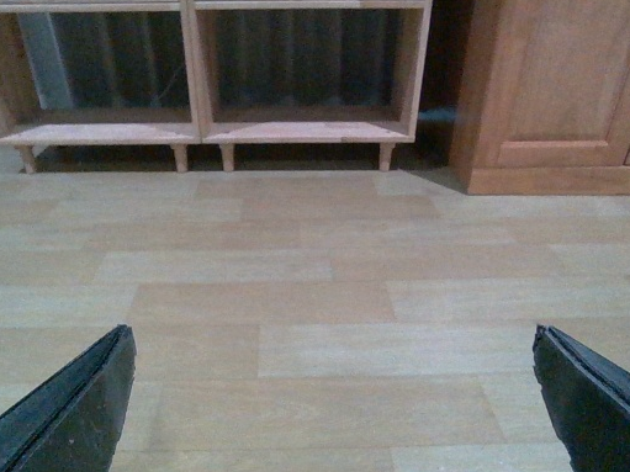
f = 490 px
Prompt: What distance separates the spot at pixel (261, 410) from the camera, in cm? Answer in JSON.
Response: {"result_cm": 71.6}

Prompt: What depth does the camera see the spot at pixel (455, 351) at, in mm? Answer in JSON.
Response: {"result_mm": 827}

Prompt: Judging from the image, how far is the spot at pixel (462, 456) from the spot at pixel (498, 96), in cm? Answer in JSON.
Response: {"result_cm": 88.5}

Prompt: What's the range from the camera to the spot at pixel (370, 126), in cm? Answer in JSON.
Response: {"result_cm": 151.3}

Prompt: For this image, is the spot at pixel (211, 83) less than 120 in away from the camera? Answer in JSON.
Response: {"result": true}

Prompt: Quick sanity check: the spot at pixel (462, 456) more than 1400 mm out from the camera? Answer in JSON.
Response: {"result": false}

